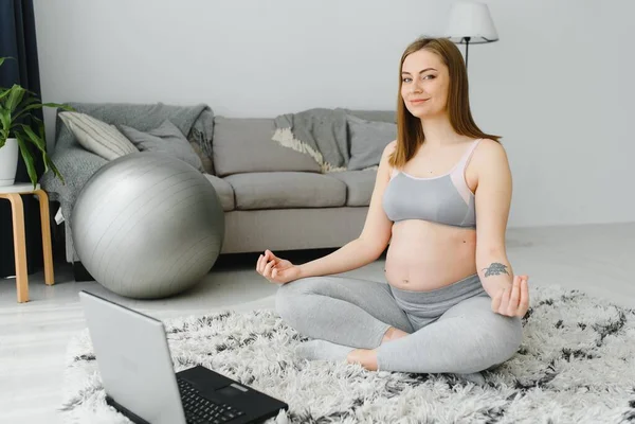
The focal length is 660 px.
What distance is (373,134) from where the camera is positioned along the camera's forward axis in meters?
3.74

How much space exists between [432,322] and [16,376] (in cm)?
112

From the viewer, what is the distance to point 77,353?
185cm

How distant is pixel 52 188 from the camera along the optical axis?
2.76 meters

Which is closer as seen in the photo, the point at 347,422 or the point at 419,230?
the point at 347,422

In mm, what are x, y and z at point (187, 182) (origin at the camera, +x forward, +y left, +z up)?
(2479, 484, 109)

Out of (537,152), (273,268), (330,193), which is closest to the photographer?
(273,268)

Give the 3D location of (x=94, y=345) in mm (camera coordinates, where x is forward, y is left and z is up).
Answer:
(1381, 464, -276)

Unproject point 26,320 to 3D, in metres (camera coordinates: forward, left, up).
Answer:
(2.31, 1.01, -0.38)

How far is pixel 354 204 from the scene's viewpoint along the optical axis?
3254 millimetres

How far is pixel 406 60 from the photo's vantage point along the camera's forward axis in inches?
64.9

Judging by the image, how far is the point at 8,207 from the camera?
9.98 feet

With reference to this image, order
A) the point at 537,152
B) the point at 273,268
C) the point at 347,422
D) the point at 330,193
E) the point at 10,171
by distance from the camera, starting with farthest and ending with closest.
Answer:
the point at 537,152 → the point at 330,193 → the point at 10,171 → the point at 273,268 → the point at 347,422

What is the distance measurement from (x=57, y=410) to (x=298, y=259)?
1.98 meters

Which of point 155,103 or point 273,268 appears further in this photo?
point 155,103

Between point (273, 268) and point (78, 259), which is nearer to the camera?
point (273, 268)

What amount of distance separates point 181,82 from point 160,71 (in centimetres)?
13

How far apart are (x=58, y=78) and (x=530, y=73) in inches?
121

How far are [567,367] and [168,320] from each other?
1211 mm

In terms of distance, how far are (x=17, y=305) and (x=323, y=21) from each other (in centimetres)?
248

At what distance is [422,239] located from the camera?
1.63 m

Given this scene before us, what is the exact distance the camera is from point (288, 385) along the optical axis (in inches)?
60.6

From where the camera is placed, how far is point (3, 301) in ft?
8.48
